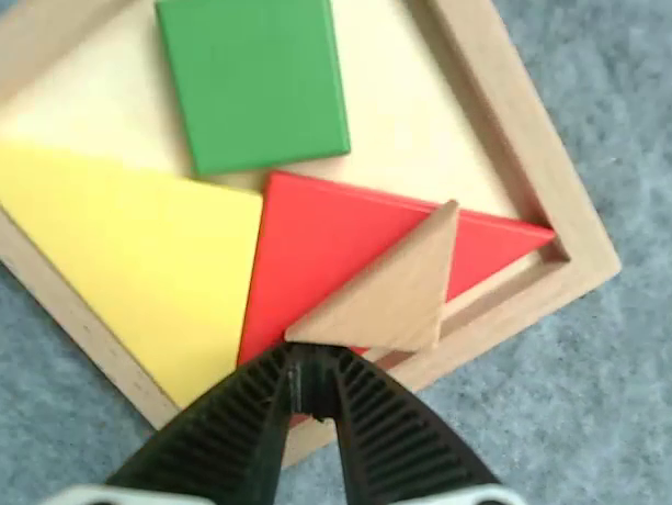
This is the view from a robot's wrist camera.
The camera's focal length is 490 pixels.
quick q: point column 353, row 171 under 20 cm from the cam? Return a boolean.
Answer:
true
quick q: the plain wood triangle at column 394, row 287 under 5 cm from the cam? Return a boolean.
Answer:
false
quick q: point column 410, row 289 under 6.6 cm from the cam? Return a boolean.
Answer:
false
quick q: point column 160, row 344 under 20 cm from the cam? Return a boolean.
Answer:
true
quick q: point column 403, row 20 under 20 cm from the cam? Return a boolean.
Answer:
true
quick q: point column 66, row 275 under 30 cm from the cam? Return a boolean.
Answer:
true
